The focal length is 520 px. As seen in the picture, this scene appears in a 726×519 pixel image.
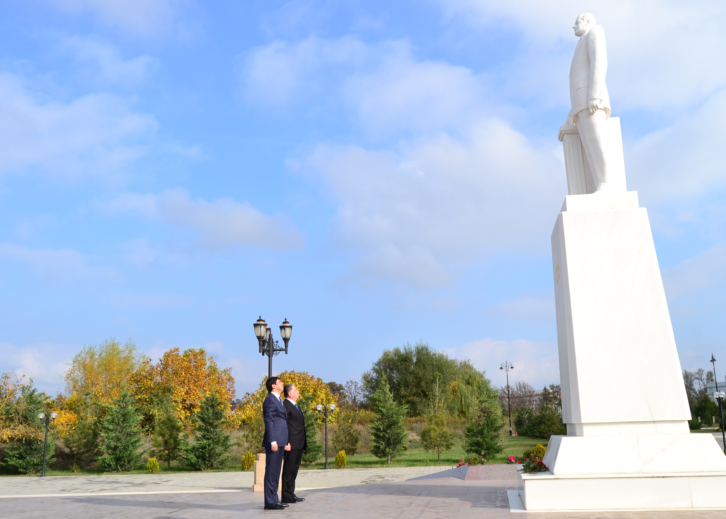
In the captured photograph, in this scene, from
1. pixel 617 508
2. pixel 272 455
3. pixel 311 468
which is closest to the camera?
pixel 617 508

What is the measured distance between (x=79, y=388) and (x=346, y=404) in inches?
798

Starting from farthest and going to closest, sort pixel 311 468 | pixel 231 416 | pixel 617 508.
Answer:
pixel 231 416
pixel 311 468
pixel 617 508

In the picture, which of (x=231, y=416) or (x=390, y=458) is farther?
(x=231, y=416)

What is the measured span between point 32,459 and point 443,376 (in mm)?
25222

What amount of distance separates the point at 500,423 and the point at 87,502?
606 inches

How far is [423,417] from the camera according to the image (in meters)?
34.9

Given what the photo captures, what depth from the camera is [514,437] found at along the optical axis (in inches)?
1399

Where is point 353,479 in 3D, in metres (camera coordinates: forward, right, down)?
(14.49, -0.27, 6.10)

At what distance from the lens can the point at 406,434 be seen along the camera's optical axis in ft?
72.8

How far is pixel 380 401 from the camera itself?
73.2 ft

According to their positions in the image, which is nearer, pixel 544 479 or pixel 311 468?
pixel 544 479

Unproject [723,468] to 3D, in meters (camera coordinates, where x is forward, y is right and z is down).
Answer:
(4.95, 3.41, 1.98)

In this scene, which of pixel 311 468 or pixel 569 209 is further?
pixel 311 468

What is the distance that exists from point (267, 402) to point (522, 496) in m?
2.96

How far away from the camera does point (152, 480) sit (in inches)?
626

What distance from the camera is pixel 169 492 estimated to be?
10798 millimetres

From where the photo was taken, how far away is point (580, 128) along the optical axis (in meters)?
6.51

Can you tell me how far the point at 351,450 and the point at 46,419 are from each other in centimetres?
1274

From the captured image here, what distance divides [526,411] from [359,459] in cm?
1579

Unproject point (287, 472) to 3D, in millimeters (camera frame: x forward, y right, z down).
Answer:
(6554, -946, 2670)

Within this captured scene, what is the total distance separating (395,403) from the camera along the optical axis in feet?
73.4

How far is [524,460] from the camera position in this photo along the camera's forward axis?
19.2ft
